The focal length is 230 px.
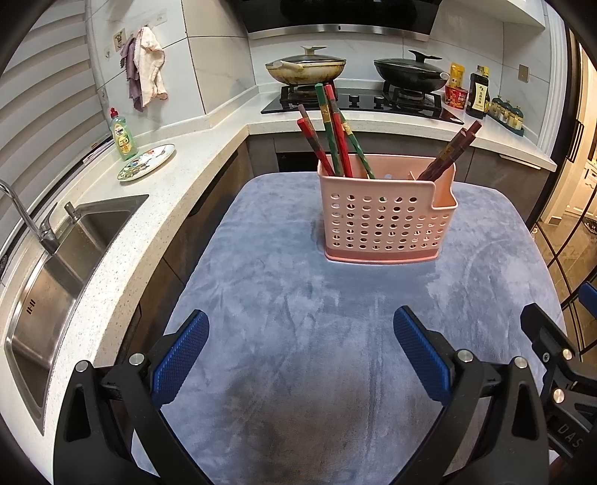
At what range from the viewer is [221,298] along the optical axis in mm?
319

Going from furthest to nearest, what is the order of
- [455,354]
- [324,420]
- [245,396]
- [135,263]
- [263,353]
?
[135,263] → [263,353] → [245,396] → [324,420] → [455,354]

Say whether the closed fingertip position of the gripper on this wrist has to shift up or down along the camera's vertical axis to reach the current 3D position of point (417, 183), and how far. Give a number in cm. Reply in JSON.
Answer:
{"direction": "up", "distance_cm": 9.9}

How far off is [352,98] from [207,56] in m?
0.54

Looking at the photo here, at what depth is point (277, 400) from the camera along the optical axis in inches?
8.52

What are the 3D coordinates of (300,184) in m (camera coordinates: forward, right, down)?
(0.496, 0.004, -0.127)

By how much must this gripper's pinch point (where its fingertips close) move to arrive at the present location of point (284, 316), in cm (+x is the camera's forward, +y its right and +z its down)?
(16.0, -1.8, 6.4)

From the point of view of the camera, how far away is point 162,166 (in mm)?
523

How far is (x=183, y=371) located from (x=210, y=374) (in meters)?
0.21

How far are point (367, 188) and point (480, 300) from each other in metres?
0.24

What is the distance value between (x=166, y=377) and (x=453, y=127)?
34.66 inches

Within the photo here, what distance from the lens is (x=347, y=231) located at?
0.981ft

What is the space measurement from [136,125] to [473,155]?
50.84 inches

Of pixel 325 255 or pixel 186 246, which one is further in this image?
pixel 186 246

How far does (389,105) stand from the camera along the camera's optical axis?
70.5cm

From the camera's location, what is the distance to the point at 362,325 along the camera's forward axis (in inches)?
10.56

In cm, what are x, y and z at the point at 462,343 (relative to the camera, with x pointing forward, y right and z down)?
(22.1, 21.3, 13.3)

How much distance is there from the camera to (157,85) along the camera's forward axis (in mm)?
535

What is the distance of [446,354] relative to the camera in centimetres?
6.8

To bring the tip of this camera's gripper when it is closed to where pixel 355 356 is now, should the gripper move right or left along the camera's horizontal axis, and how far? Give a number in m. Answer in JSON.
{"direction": "right", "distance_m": 0.067}

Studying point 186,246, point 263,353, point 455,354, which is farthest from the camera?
point 186,246

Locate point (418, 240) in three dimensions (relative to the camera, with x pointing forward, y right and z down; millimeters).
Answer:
(291, 167, -2)

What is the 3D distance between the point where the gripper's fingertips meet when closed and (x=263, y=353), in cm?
17.0

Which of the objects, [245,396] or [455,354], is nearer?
[455,354]

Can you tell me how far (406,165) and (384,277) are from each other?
6.27 inches

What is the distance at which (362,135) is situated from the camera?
25.40 inches

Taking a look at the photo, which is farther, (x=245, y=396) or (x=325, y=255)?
(x=325, y=255)
